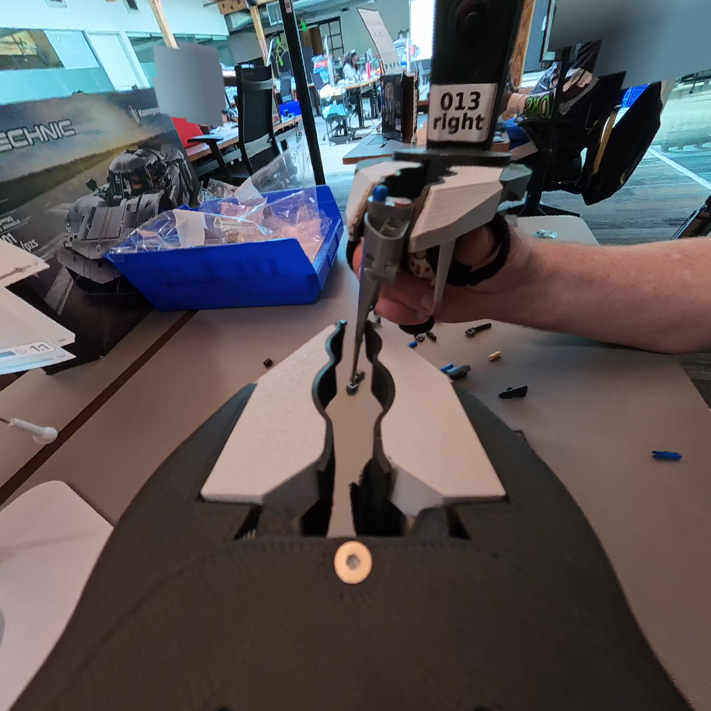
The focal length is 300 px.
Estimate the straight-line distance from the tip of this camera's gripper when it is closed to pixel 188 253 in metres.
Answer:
0.338

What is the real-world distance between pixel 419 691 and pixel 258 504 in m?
0.039

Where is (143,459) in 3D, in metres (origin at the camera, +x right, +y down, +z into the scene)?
(-0.201, 0.098, 0.283)

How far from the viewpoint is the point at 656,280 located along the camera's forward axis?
244 mm

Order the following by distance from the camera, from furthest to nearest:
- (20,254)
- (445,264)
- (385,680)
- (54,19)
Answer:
(54,19) > (20,254) > (445,264) > (385,680)

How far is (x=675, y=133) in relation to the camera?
2.797 m

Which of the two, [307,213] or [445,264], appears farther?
[307,213]

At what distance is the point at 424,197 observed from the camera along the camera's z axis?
0.345 ft

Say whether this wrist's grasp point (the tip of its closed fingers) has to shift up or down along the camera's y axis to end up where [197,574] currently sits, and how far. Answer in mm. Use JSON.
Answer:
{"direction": "down", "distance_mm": 51}

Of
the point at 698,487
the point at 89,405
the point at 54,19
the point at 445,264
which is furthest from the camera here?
the point at 54,19

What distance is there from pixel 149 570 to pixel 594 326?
33.6 cm

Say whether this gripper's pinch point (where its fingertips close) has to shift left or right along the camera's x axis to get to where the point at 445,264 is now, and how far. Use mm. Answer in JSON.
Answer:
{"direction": "right", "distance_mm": 43}

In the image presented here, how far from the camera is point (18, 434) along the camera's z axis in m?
0.329

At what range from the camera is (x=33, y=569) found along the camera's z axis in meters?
0.222

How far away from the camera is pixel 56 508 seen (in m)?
0.255

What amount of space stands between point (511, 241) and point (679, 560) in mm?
220

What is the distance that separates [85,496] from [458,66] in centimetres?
42.8

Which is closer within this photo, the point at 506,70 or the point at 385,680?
the point at 385,680

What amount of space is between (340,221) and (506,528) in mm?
540

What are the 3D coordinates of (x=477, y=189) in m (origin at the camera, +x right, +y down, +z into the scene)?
(0.049, -0.066, 0.119)

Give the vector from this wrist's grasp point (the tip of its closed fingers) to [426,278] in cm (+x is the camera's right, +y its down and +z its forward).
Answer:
(4.7, -3.6, 4.9)

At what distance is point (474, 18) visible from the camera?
0.157 meters

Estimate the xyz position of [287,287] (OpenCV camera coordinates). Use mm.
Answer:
(-94, -94, 414)

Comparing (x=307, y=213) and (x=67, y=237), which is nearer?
(x=67, y=237)

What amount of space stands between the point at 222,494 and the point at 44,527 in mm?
310

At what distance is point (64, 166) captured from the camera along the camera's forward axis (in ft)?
1.198

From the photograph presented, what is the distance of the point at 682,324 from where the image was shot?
25.2 centimetres
